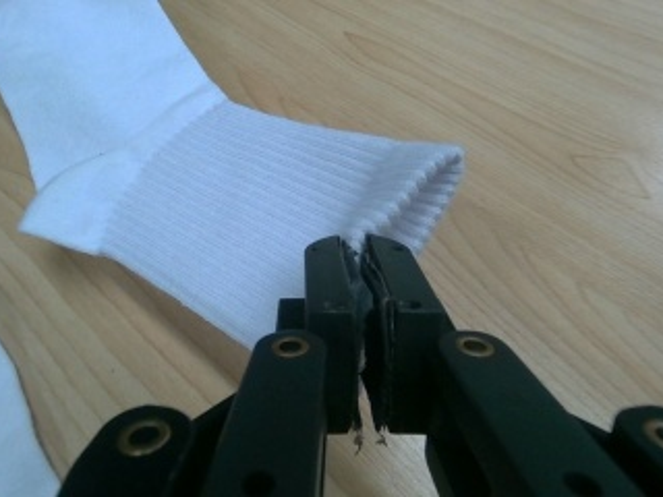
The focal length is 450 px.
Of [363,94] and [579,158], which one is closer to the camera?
[579,158]

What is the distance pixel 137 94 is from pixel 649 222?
0.21 m

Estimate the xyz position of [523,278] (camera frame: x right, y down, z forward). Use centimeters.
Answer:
(6.7, 1.1, 16.0)

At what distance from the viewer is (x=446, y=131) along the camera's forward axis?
0.643 ft

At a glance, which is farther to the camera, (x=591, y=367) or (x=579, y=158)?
(x=579, y=158)

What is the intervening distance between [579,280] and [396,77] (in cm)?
12.1

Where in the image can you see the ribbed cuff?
[291,208]

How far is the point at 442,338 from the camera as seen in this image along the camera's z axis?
7.3 cm

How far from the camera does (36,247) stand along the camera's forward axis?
0.583 ft

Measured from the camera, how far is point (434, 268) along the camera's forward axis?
164 mm

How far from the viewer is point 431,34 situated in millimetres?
228

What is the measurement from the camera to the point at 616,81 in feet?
0.67

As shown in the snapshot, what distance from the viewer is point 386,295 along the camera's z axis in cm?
8.1

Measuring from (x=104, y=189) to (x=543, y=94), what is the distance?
0.629ft

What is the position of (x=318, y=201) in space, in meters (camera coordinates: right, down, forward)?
(-0.005, -0.015, 0.147)

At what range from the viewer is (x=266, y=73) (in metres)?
0.22

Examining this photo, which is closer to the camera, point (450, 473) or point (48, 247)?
point (450, 473)
